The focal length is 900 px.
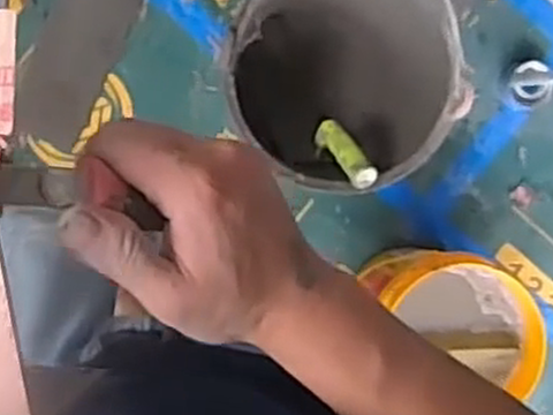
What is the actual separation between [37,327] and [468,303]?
81.6cm

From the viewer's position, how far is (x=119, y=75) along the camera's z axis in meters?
1.377

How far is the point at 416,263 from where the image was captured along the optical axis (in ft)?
4.309

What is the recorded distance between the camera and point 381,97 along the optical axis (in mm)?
1413

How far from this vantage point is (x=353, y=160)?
1193 millimetres

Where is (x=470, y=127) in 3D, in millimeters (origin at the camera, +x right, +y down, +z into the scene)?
(309, -129, 1487)

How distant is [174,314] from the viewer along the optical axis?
388 mm

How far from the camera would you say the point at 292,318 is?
418 millimetres

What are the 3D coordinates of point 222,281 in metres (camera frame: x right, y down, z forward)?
(-0.024, 0.033, 0.392)

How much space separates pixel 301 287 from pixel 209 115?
1.023 m

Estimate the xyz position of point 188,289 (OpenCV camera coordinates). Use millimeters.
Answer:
(-39, 36, 386)

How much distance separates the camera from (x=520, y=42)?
4.784 ft

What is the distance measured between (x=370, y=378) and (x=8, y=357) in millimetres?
164

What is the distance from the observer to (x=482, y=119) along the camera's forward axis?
1.484 meters

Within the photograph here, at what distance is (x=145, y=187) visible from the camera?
15.11 inches

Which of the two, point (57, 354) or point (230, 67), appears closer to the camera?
point (57, 354)

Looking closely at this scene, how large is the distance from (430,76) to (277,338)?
35.52 inches

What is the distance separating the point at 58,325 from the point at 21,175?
1.172ft

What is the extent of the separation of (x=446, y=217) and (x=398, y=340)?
1.092 m
